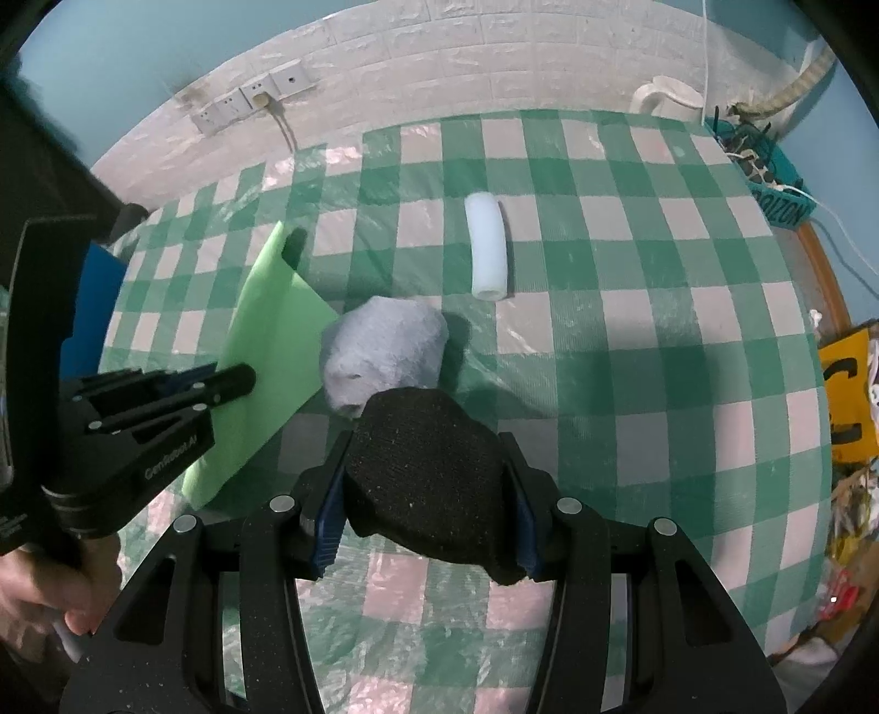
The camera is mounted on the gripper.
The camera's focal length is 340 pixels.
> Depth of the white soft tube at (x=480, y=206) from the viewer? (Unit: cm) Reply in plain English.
The white soft tube at (x=480, y=206) sits about 18.4 cm away.
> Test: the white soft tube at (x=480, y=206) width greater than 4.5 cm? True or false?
false
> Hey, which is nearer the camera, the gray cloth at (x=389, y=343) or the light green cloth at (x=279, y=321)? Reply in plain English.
The closer one is the gray cloth.
